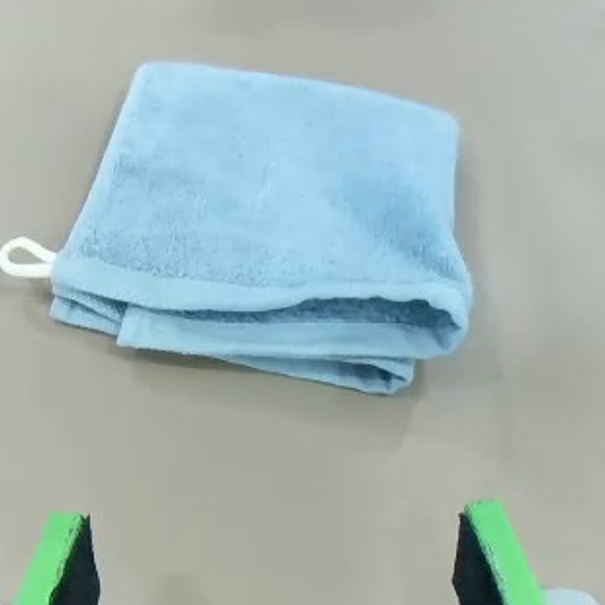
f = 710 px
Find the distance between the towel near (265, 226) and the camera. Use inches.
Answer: 14.0 inches.
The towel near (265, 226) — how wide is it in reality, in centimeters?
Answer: Best guess: 18.8 centimeters.
